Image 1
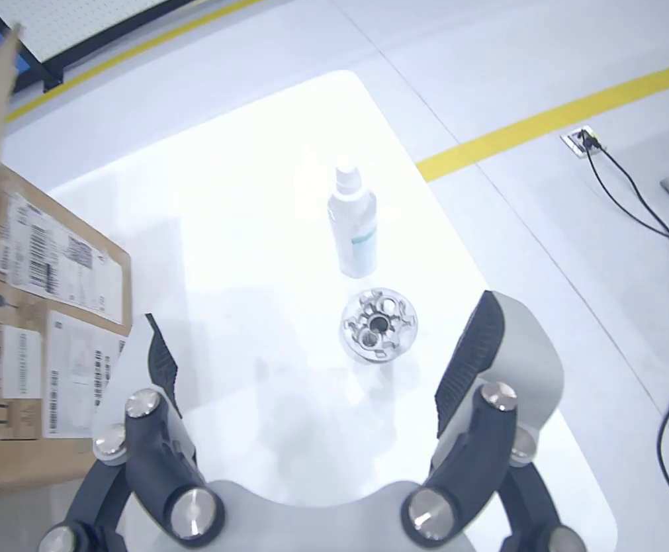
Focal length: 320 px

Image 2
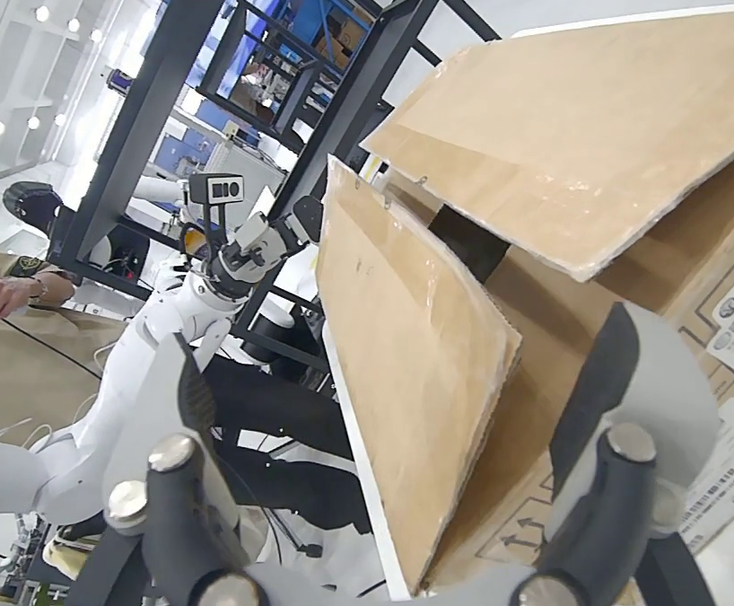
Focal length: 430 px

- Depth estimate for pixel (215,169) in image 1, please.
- Pixel (215,169) in image 1 sits about 15.6 inches away.
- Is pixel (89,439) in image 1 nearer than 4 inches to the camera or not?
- no
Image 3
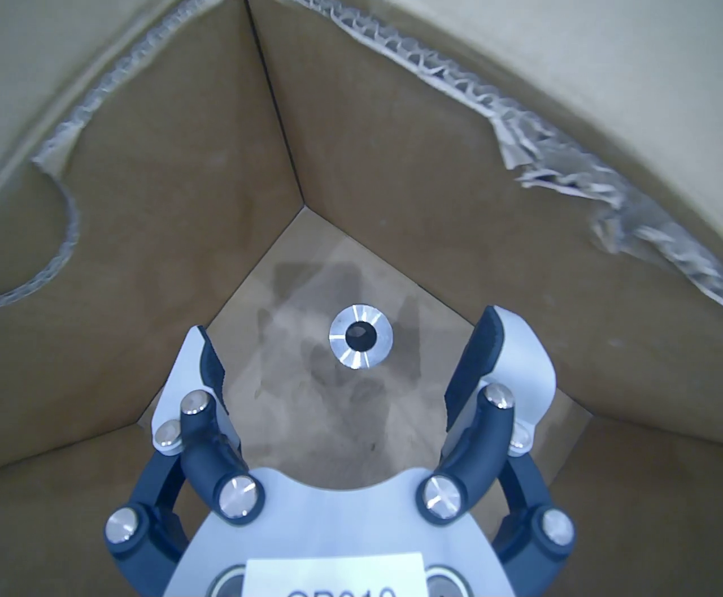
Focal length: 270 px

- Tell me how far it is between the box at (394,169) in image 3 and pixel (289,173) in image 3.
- 3.5 inches
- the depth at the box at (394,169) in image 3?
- Estimated at 4.6 inches.
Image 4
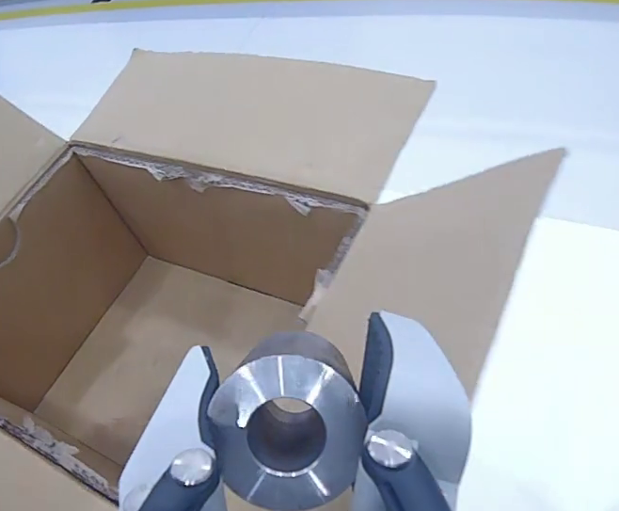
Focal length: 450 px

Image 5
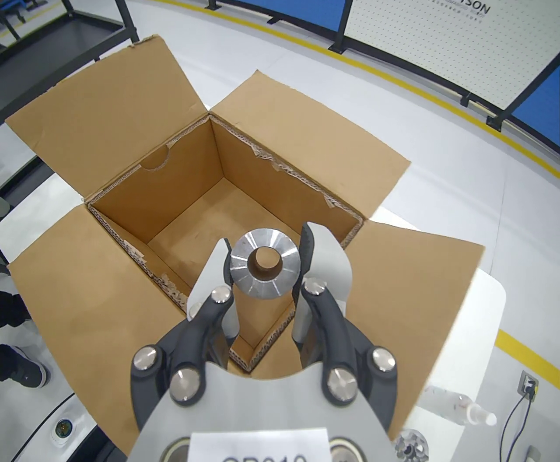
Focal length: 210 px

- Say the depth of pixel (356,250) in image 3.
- I'd say 8.7 inches.
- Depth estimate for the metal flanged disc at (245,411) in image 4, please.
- Approximately 3.7 inches.
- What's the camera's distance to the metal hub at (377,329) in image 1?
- Maybe 9.6 inches.
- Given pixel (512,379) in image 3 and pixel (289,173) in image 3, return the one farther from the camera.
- Pixel (289,173) in image 3, by depth.
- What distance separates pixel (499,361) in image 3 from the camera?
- Depth: 3.3 inches.
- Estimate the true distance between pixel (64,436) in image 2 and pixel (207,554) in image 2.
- It comes to 28.0 inches.
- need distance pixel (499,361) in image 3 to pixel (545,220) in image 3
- Around 2.0 inches.
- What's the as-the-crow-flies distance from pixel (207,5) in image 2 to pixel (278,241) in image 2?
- Roughly 22.2 inches in a straight line.
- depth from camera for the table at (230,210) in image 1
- It's about 14.4 inches away.
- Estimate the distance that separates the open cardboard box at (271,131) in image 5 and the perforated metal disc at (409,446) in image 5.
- About 19.1 inches apart.
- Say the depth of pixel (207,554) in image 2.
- Close to 2.6 inches.
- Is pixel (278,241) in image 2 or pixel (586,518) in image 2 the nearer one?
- Pixel (586,518) in image 2 sits closer.
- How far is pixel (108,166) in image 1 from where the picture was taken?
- 17.0 inches, roughly.
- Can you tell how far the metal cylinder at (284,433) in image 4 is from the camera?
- 3.9 inches, roughly.
